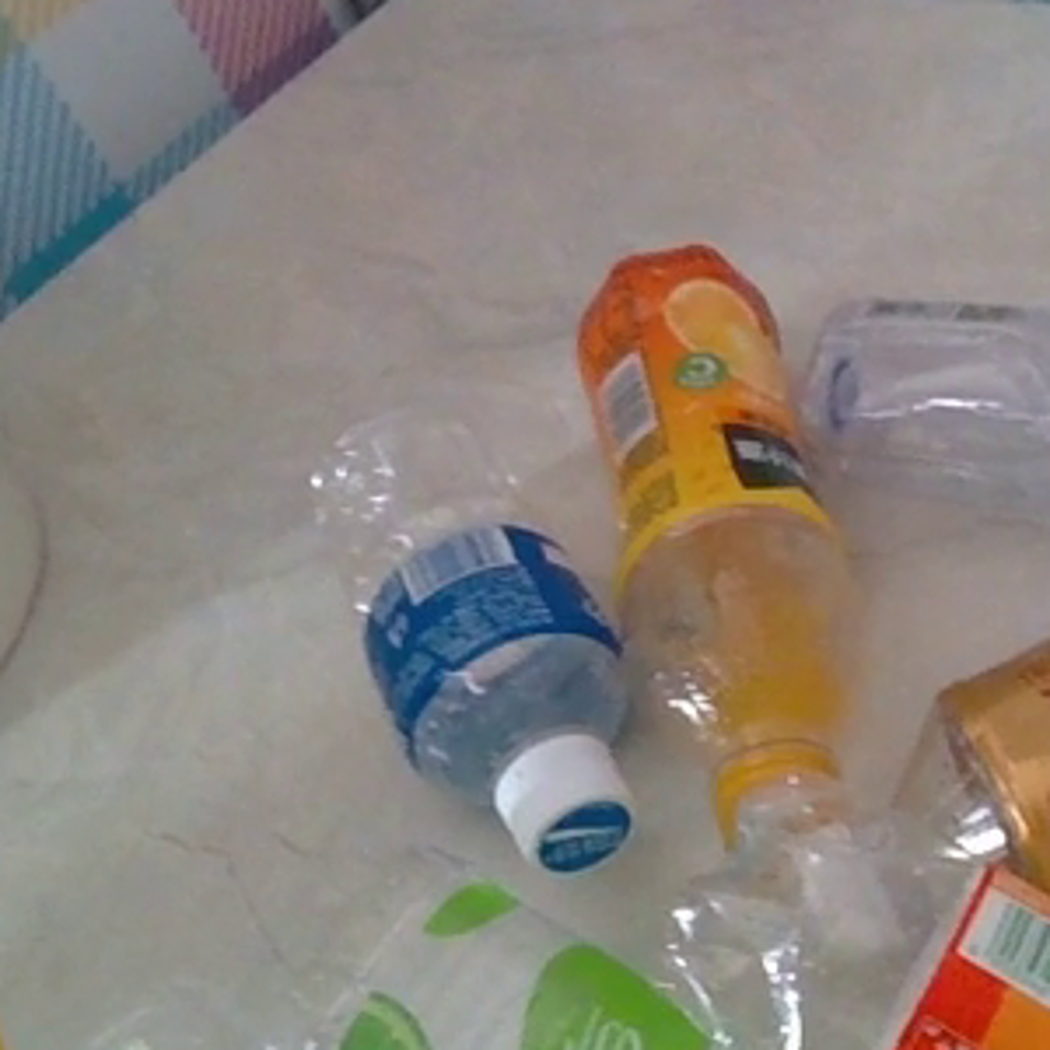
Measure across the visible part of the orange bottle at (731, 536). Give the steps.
Physical size ≈ 5.4 cm
Endpoints: (624, 563), (825, 513)
Apparent size = √((825 − 624)² + (563 − 513)²) = 207 px
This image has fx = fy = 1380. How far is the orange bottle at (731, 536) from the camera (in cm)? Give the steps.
Depth = focal length × physical size / apparent size = 1380 × 5.4 / 207 = 36.0 cm
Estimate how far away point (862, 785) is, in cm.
35.7
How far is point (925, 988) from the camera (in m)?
0.23
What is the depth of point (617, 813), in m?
0.34
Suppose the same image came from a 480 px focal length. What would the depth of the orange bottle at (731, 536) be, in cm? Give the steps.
Depth = focal length × physical size / apparent size = 480 × 5.4 / 207 = 12.5 cm
